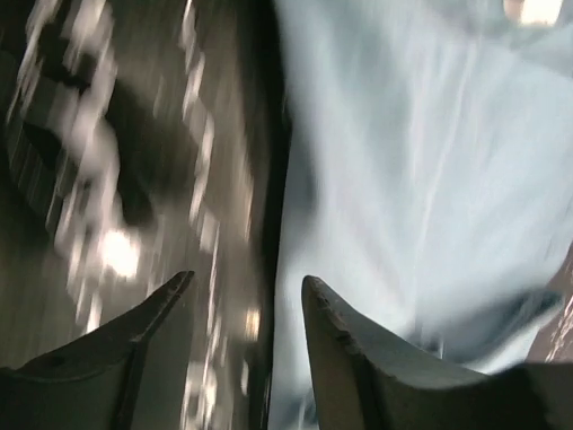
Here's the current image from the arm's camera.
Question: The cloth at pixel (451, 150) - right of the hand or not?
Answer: Yep.

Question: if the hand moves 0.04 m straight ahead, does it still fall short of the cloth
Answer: Yep.

